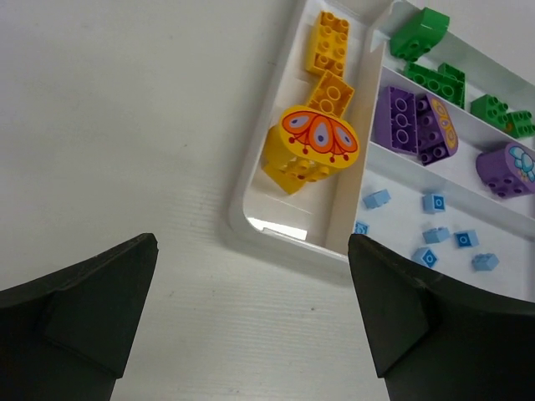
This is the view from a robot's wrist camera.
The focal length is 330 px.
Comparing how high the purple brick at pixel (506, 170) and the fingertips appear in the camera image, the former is higher.
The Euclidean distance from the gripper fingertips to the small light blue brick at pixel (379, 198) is 172mm.
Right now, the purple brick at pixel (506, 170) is 311mm from the gripper tips.
